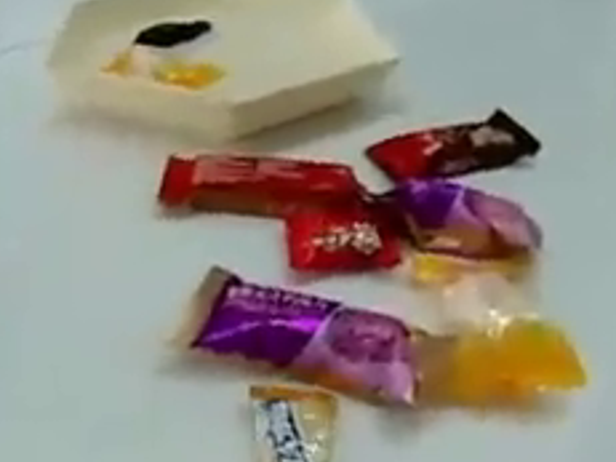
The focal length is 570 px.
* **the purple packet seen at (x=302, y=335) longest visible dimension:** 7.5cm
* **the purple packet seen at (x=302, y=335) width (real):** 2.6cm
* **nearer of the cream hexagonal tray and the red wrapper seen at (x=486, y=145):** the red wrapper
